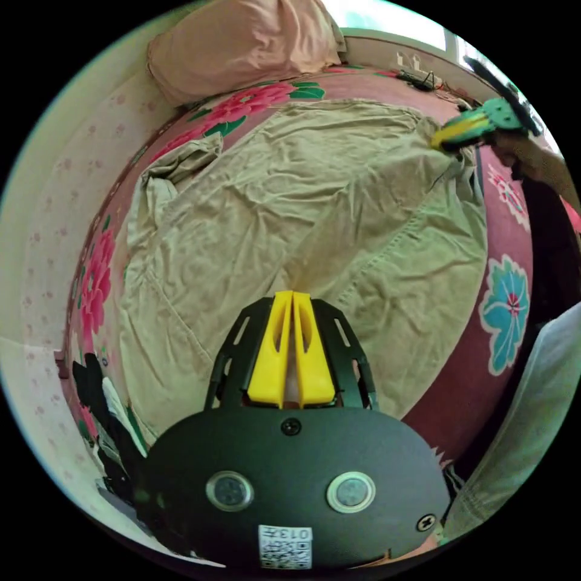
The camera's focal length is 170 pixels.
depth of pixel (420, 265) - 5 in.
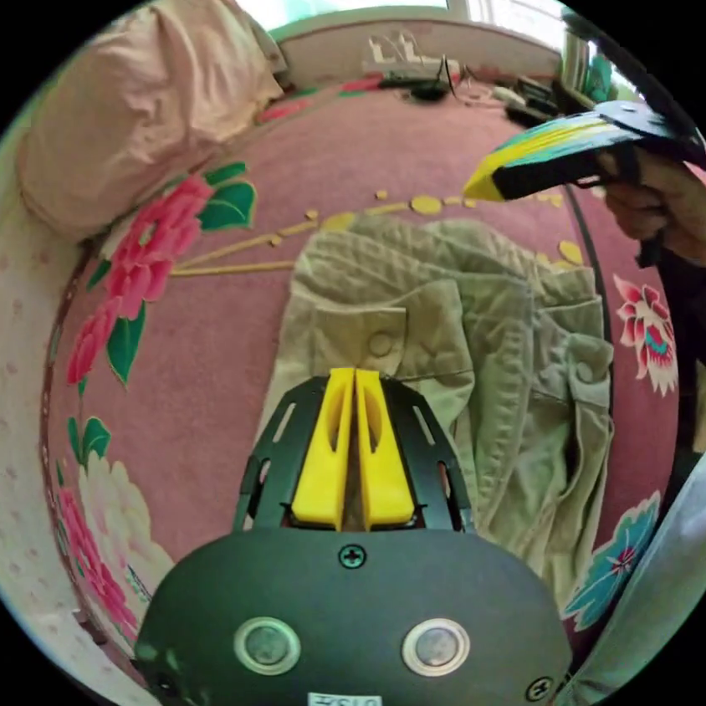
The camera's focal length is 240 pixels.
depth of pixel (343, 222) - 10 in.
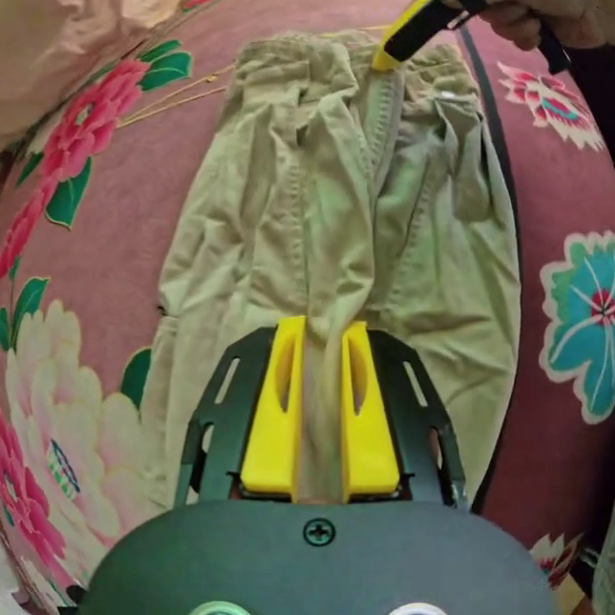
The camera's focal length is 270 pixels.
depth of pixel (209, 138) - 11 in.
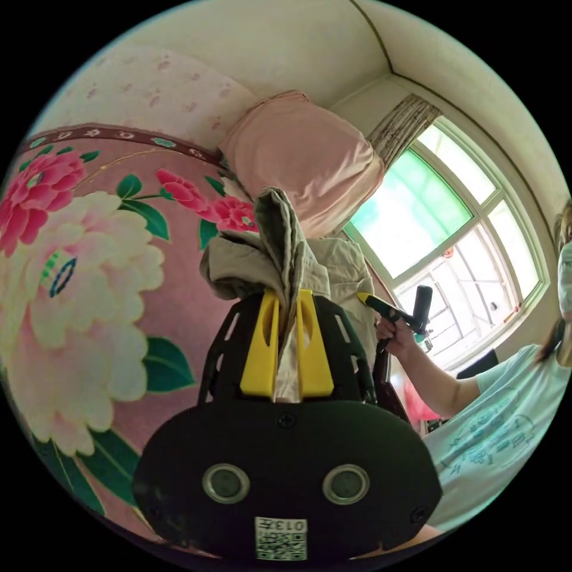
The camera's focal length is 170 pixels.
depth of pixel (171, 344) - 11 in.
